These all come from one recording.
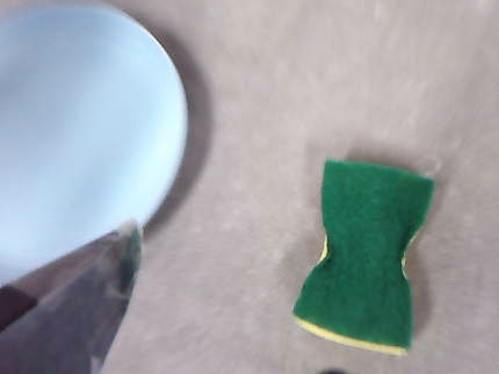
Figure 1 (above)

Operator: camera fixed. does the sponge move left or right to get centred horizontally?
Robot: Left
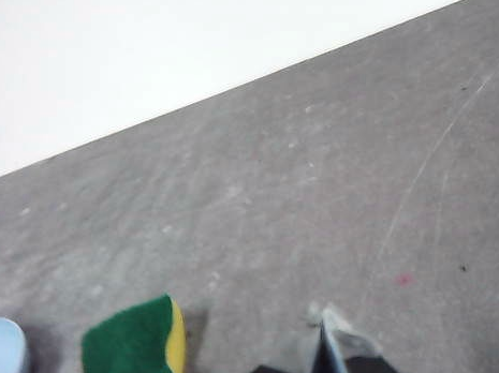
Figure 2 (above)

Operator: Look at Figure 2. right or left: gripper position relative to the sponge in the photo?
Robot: Right
